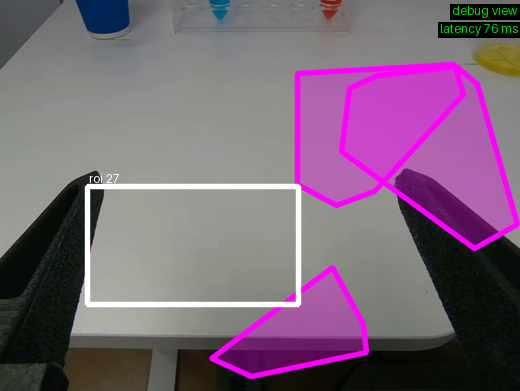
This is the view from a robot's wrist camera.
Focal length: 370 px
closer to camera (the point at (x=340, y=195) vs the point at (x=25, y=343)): the point at (x=25, y=343)
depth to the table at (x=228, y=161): 32.3 cm
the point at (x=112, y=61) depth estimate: 44.6 cm
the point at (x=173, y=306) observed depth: 22.5 cm
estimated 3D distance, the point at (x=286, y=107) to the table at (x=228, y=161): 10.4 cm
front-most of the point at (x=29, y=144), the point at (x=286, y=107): the point at (x=29, y=144)
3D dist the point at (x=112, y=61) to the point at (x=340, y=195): 33.1 cm
